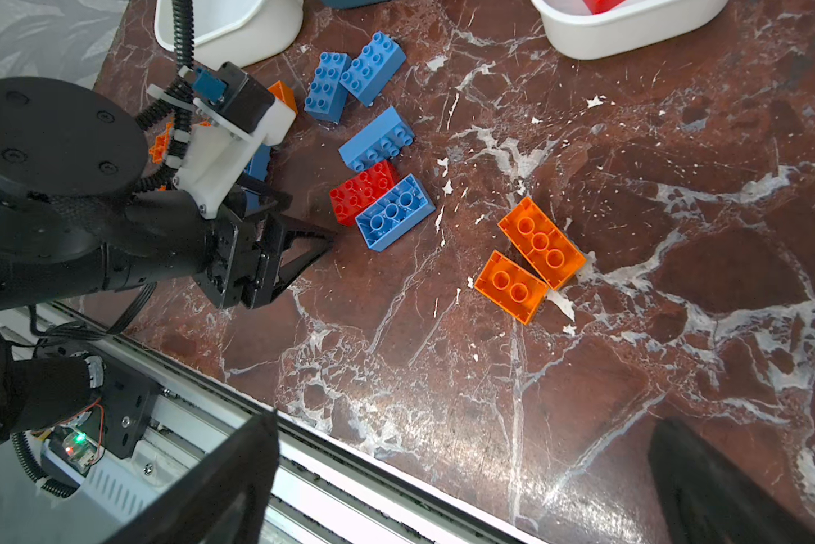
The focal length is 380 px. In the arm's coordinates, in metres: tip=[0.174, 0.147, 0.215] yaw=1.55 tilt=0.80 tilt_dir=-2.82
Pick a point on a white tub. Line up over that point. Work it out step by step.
White tub: pixel (651, 34)
Where the gripper would land: (545, 364)
Offset right in the picture ~ 0.098 m
Offset up in the picture ~ 0.227 m
Picture right, in the arm's axes = (cos(yaw), sin(yaw)) = (cos(1.55), sin(1.55)) = (0.021, 1.000)
Picture up, in the arm's axes = (-sin(yaw), cos(yaw)) = (-1.000, 0.021)
Move = offset right * picture right + offset up * picture up = 0.098 * (0.021, 1.000) + 0.227 * (-1.000, 0.021) = (-0.225, 0.103) m
New position = tip + move = (0.174, 0.147) + (-0.225, 0.103) = (-0.051, 0.250) m
Length of the move = sqrt((-0.225)**2 + 0.103**2) = 0.247 m
Lined up to begin with (within 0.02 m)? 0.247 >= 0.02, so no
